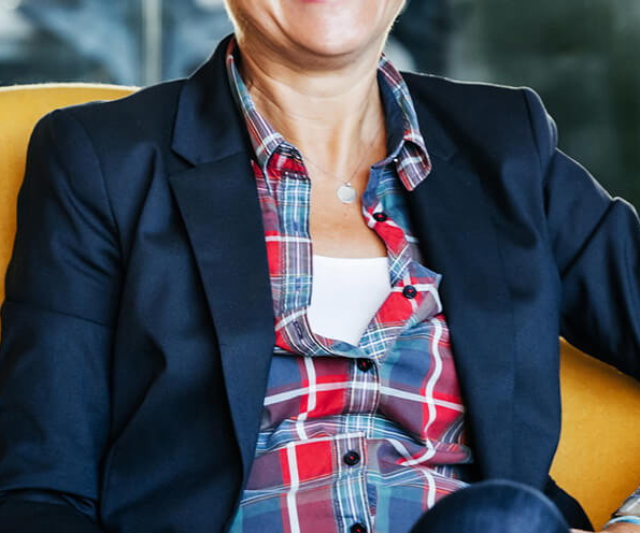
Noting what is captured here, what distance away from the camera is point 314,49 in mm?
1430

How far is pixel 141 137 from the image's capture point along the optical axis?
56.0 inches

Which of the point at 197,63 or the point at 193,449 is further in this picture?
the point at 197,63

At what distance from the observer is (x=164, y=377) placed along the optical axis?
1.32 meters

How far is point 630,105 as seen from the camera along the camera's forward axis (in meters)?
4.29

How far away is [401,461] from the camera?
1362mm

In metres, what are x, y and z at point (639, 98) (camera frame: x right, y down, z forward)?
(0.96, -0.50, 4.29)

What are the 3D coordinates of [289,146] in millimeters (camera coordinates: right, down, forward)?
(-29, -117, 1418)

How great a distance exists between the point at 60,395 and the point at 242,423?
0.54ft

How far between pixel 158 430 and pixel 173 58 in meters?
2.38

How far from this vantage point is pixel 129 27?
3538 mm

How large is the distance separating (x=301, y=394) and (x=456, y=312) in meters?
0.17

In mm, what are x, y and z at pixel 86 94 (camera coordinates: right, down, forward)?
(-264, -196, 1653)

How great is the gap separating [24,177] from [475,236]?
1.51ft

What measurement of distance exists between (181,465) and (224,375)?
9cm

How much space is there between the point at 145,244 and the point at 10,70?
2209mm

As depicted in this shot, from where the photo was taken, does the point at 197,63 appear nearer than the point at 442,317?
No

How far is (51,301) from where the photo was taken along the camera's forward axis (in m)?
1.34

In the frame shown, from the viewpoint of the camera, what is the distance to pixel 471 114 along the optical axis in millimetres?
1518

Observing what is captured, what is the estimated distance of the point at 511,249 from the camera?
143 centimetres
